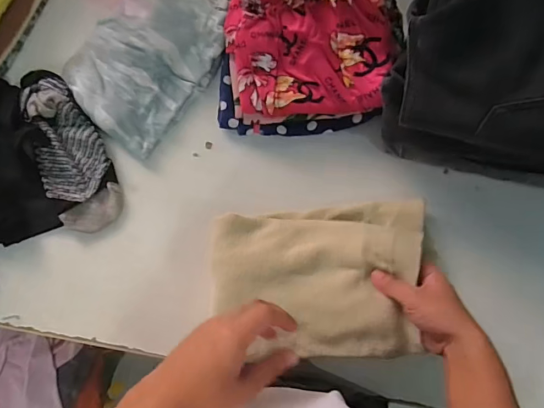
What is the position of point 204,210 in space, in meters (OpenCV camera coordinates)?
(-0.086, 0.008, 0.538)

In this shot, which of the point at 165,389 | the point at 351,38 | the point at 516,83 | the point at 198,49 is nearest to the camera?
the point at 165,389

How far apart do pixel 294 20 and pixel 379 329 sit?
358 millimetres

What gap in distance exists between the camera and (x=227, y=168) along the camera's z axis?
1.793 ft

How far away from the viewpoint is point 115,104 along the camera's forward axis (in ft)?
1.703

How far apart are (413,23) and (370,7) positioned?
7.8 centimetres

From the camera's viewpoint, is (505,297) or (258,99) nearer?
(258,99)

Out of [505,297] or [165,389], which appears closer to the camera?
[165,389]

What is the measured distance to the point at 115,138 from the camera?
52.7 centimetres

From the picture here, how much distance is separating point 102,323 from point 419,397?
0.385 metres

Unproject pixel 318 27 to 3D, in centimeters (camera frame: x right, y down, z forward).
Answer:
(5.5, -20.8, 49.3)

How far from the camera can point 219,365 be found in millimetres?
313

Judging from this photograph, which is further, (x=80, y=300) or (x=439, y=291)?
(x=80, y=300)

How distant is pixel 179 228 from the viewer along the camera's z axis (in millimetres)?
532

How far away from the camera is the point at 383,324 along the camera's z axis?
43.3cm

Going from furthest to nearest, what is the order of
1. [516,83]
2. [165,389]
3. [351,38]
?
[351,38] → [516,83] → [165,389]

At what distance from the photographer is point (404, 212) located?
1.694ft

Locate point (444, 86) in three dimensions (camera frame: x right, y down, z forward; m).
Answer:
(0.170, -0.117, 0.422)

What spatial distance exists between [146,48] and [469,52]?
0.372 metres

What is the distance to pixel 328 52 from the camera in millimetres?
499

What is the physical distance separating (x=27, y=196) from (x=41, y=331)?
16.5 cm

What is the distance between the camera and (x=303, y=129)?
54.0cm

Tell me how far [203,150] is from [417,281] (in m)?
0.297
